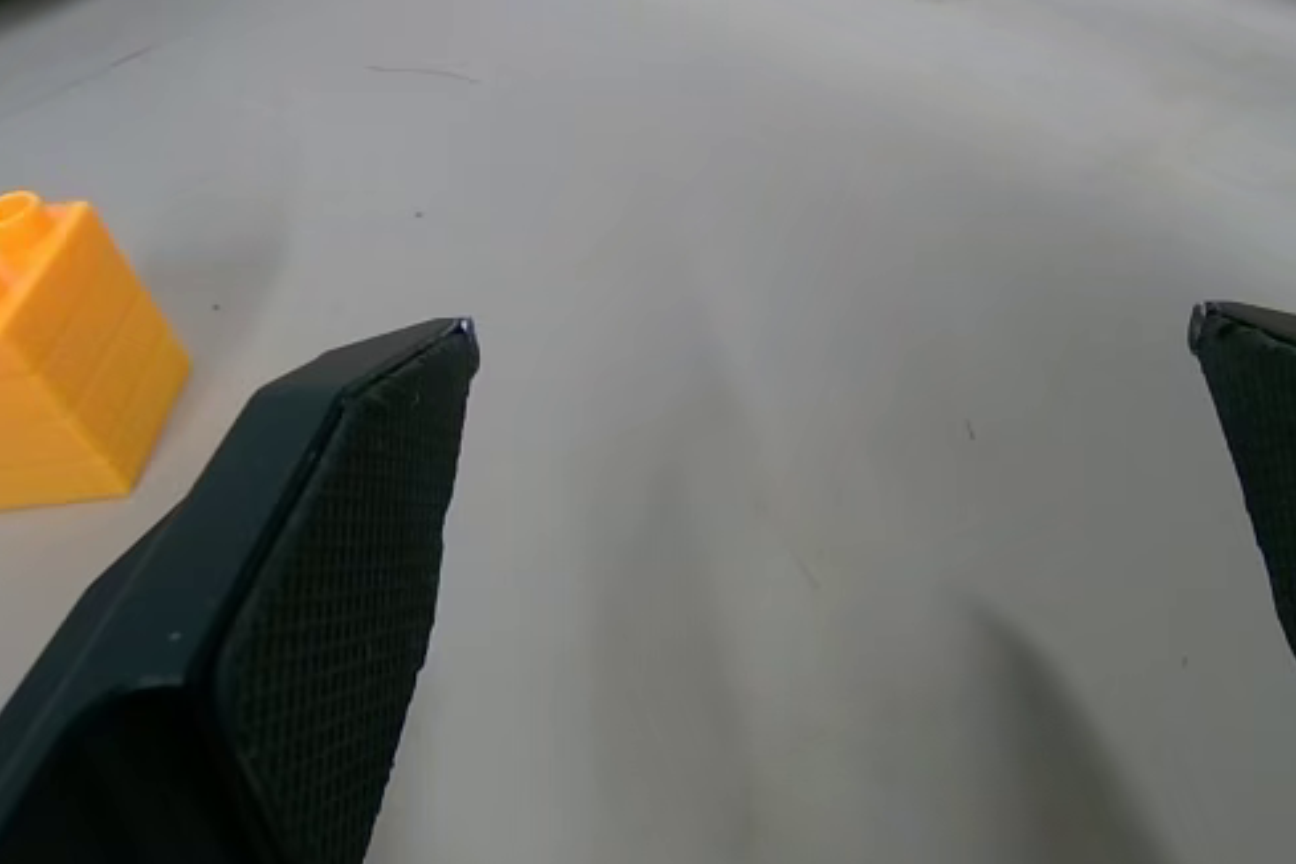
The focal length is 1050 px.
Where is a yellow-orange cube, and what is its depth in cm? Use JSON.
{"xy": [17, 353], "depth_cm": 14.5}
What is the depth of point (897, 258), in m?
0.188
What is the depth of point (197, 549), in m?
0.063
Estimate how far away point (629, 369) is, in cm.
17.2
